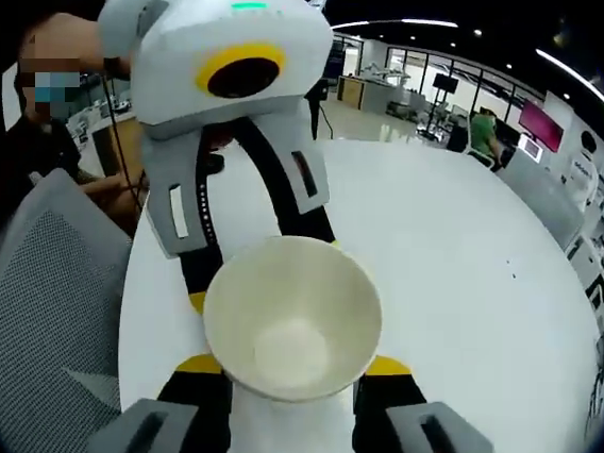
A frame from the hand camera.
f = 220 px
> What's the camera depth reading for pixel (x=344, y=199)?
36.2 cm
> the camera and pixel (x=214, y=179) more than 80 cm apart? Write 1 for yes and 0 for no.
0
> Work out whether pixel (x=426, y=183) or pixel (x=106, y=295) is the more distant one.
Pixel (x=426, y=183)
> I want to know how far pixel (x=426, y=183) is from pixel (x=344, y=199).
24.9 cm
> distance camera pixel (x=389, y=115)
440.3 cm
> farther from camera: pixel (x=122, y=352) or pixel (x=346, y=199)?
Pixel (x=346, y=199)
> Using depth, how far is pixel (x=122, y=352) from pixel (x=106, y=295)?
8.4 cm
